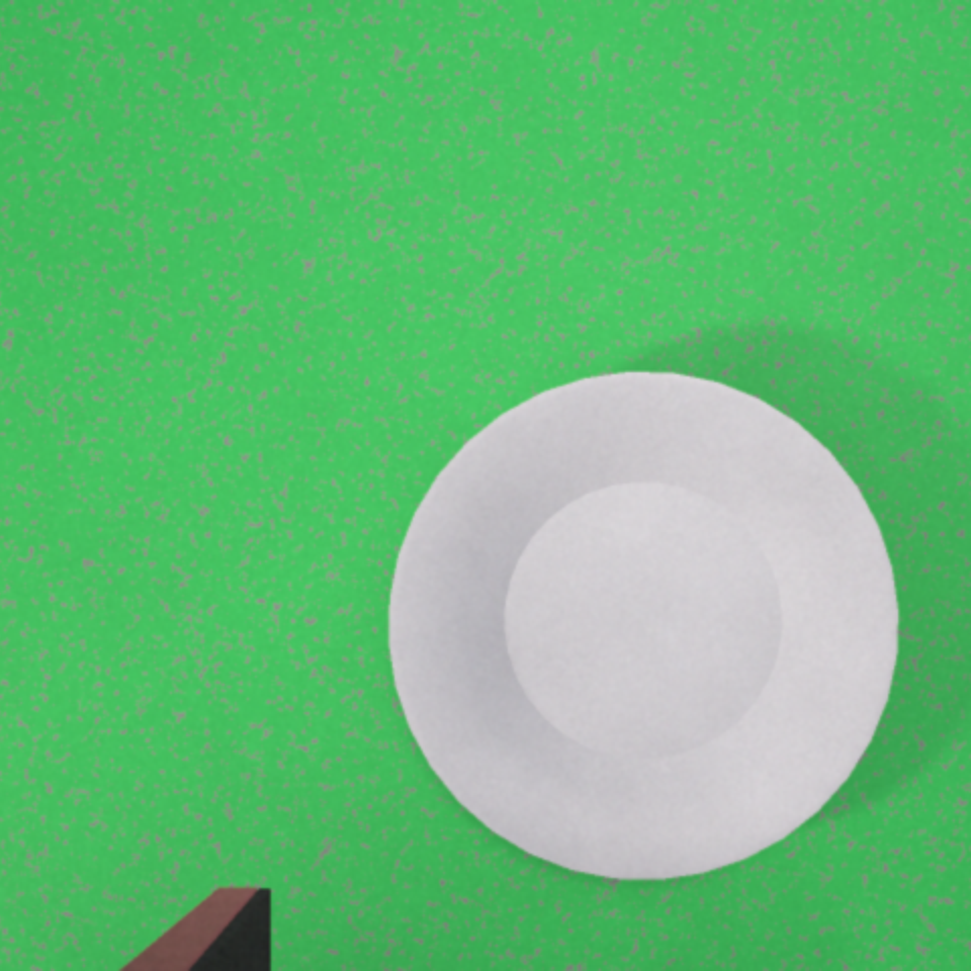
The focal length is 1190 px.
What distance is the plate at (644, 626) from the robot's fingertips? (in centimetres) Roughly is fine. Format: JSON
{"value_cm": 28}
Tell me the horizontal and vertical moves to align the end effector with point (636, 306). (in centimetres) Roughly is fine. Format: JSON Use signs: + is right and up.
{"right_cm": 0, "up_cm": 12}
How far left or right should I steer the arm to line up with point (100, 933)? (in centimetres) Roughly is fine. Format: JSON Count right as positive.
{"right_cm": -19}
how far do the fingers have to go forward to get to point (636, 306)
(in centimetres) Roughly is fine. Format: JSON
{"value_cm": 28}
